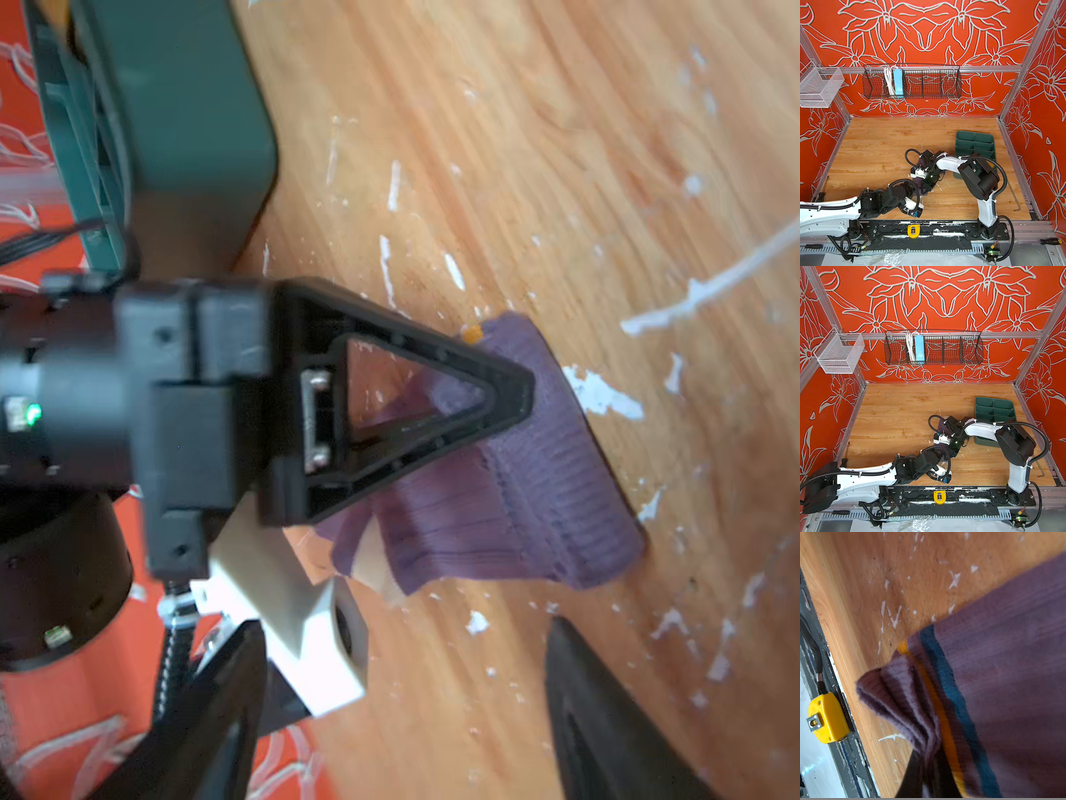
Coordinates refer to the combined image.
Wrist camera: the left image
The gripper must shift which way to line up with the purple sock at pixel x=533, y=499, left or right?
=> right
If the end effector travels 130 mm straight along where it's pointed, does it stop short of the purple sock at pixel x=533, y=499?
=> no
